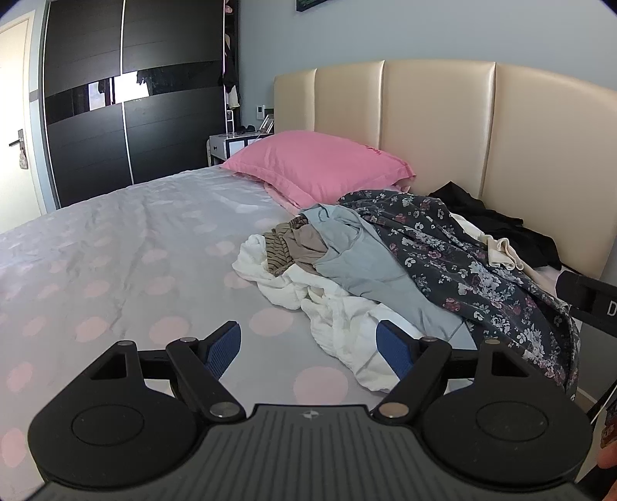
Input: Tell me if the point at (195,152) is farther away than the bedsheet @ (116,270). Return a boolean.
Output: true
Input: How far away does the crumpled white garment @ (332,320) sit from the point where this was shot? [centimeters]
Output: approx. 41.5 cm
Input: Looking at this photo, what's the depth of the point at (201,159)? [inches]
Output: approx. 91.9 in
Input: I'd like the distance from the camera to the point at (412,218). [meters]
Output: approx. 0.489 m
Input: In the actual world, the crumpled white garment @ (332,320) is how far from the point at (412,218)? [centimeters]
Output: approx. 23.4 cm
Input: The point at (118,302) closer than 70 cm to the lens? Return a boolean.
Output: true
